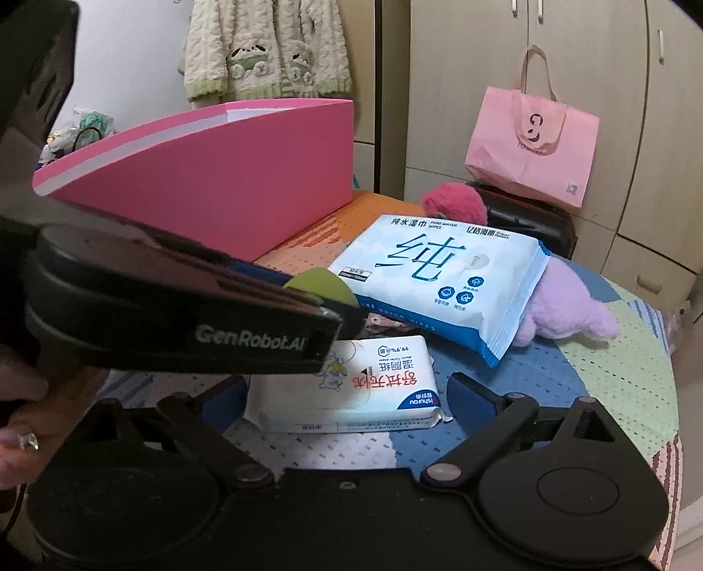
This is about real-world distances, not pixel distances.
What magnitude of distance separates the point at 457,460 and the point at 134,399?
0.537 feet

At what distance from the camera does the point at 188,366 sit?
64mm

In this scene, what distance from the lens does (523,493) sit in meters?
0.044

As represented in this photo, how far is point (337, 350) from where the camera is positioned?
150 millimetres

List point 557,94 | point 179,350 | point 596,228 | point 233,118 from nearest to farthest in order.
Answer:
point 179,350 < point 233,118 < point 557,94 < point 596,228

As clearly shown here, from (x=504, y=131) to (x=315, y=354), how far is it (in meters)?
0.822

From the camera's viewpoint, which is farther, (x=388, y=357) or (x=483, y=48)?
(x=483, y=48)

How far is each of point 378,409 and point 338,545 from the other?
0.089 m

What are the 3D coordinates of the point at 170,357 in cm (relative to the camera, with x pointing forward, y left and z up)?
(6.0, 3.6, -1.1)

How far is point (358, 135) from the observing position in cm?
114.0

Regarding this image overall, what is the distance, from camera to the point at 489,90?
664 millimetres

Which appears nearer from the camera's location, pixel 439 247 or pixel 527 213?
pixel 439 247

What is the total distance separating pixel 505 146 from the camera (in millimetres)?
669

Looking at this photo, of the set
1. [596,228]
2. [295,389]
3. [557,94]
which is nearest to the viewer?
[295,389]

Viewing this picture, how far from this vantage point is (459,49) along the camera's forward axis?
2.199 feet

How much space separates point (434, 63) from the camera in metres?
0.736

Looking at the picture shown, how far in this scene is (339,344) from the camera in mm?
153

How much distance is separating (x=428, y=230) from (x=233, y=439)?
0.159 m

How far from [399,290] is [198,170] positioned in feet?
0.452

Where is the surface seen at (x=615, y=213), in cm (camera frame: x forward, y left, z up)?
(65.9, -75.1, 25.2)

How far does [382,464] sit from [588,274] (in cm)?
26.1

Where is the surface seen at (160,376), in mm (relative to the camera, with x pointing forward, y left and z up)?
(160, 104, -41)

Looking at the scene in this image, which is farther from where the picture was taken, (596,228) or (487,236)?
(596,228)
